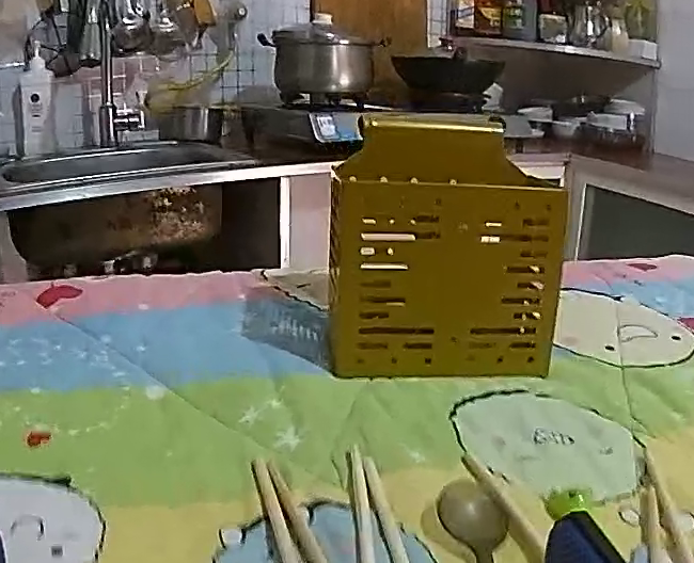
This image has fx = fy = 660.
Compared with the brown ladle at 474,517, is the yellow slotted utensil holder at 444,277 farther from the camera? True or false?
true
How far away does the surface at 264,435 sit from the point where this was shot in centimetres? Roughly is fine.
about 35 cm
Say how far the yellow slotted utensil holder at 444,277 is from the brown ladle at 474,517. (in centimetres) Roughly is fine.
about 17 cm
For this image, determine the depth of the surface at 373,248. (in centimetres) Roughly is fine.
about 41 cm
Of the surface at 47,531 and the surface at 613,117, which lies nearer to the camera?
the surface at 47,531
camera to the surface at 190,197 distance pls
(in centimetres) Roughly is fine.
about 127 cm
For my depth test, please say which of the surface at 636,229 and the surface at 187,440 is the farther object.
the surface at 636,229
